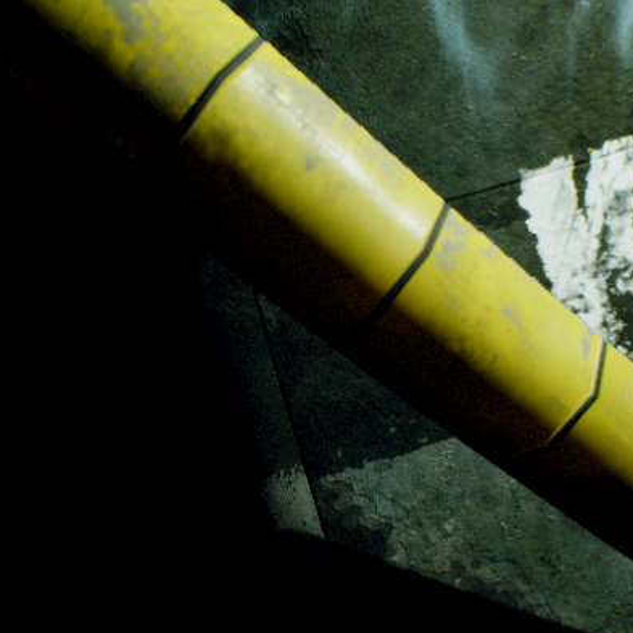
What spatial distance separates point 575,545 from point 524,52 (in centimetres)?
211

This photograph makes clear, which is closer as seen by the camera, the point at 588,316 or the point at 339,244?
the point at 339,244

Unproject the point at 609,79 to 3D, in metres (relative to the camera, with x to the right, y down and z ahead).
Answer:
(1.32, -1.06, 2.39)

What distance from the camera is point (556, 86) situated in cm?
237

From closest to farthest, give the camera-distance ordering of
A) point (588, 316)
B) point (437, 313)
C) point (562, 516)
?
point (437, 313) → point (562, 516) → point (588, 316)

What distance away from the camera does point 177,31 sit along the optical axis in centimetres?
89

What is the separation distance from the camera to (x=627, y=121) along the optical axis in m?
2.42

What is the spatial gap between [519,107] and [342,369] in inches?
55.8

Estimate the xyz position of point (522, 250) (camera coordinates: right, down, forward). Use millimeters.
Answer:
(925, -292, 2353)

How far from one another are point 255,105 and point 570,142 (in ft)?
6.58

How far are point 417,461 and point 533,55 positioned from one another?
6.00ft

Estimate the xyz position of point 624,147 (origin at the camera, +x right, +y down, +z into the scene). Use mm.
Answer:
(1407, -769, 2425)

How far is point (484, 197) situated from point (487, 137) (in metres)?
0.26

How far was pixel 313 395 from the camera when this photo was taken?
208cm

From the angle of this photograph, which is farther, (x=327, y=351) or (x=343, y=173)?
(x=327, y=351)

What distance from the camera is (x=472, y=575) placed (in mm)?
2025

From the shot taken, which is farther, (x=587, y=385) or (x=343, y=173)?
(x=587, y=385)

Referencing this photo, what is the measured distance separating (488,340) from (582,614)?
1.70 metres

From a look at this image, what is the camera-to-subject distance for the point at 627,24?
2.34 m

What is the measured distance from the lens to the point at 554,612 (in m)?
2.05

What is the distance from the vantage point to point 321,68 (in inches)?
83.2

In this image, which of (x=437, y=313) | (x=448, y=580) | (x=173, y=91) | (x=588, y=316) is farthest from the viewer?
(x=588, y=316)

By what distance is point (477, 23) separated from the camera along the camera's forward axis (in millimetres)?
2233
